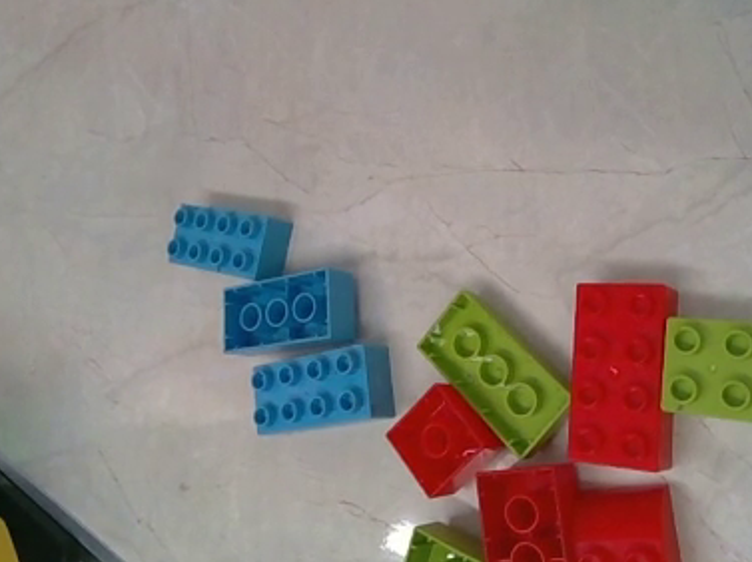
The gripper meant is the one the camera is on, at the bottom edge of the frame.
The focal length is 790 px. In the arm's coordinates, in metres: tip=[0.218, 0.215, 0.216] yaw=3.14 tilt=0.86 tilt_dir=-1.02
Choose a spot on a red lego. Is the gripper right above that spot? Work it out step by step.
Red lego: at (621, 425)
Going straight down, the gripper lands at: (724, 483)
Error right in the picture ~ -0.028 m
Error up in the picture ~ 0.020 m
Picture right, in the arm's axes = (cos(yaw), sin(yaw)) = (cos(3.14), sin(3.14)) = (-1.000, 0.002)
Picture up, in the arm's axes = (-sin(yaw), cos(yaw)) = (-0.002, -1.000)
Move = error right * picture right + error up * picture up = -0.028 * (-1.000, 0.002) + 0.020 * (-0.002, -1.000) = (0.028, -0.020) m
Target = tip + move = (0.218, 0.215) + (0.028, -0.020) = (0.246, 0.195) m
Distance to move = sqrt(0.028**2 + (-0.020)**2) = 0.034 m
Lined up (within 0.02 m)? 0.034 >= 0.02, so no
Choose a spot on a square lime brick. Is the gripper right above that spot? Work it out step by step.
Square lime brick: at (717, 363)
Going straight down, the gripper lands at: (724, 483)
Error right in the picture ~ 0.006 m
Error up in the picture ~ 0.039 m
Picture right, in the arm's axes = (cos(yaw), sin(yaw)) = (cos(3.14), sin(3.14)) = (-1.000, 0.002)
Picture up, in the arm's axes = (-sin(yaw), cos(yaw)) = (-0.002, -1.000)
Move = error right * picture right + error up * picture up = 0.006 * (-1.000, 0.002) + 0.039 * (-0.002, -1.000) = (-0.006, -0.039) m
Target = tip + move = (0.218, 0.215) + (-0.006, -0.039) = (0.212, 0.176) m
Distance to move = sqrt((-0.006)**2 + (-0.039)**2) = 0.039 m
Lined up (within 0.02 m)? 0.039 >= 0.02, so no
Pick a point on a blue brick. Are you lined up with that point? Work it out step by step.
Blue brick: at (342, 385)
Going straight down, the gripper lands at: (724, 483)
Error right in the picture ~ -0.146 m
Error up in the picture ~ 0.040 m
Picture right, in the arm's axes = (cos(yaw), sin(yaw)) = (cos(3.14), sin(3.14)) = (-1.000, 0.002)
Picture up, in the arm's axes = (-sin(yaw), cos(yaw)) = (-0.002, -1.000)
Move = error right * picture right + error up * picture up = -0.146 * (-1.000, 0.002) + 0.040 * (-0.002, -1.000) = (0.146, -0.040) m
Target = tip + move = (0.218, 0.215) + (0.146, -0.040) = (0.364, 0.175) m
Distance to move = sqrt(0.146**2 + (-0.040)**2) = 0.151 m
Lined up (within 0.02 m)? 0.151 >= 0.02, so no
